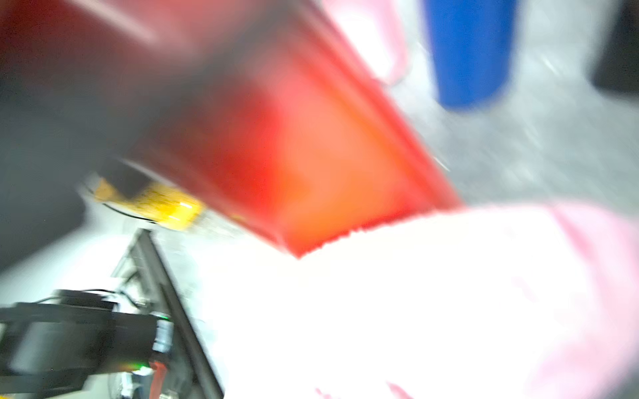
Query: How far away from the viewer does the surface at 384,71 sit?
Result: 28.1 cm.
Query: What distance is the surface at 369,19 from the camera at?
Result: 23.6 cm.
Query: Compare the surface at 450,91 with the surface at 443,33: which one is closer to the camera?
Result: The surface at 443,33.
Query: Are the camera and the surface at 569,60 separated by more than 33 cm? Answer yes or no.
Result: No.
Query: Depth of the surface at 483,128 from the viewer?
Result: 20.0 cm.
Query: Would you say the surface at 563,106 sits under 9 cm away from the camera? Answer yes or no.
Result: No.
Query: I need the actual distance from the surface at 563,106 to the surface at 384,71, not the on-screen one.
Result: 17.1 cm.
